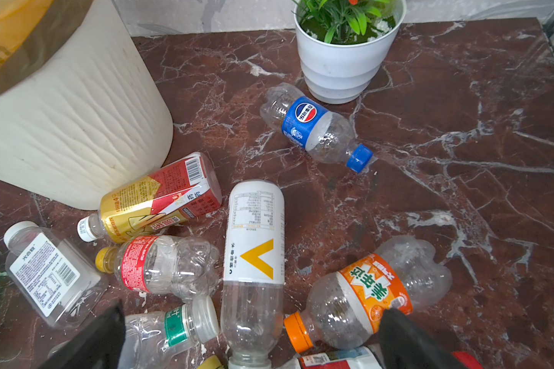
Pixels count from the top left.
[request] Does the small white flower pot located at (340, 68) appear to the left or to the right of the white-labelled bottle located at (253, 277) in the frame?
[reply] right
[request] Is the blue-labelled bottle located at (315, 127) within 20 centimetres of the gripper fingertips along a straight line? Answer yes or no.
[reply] No
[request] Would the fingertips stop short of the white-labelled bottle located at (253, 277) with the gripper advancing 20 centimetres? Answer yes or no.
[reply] No
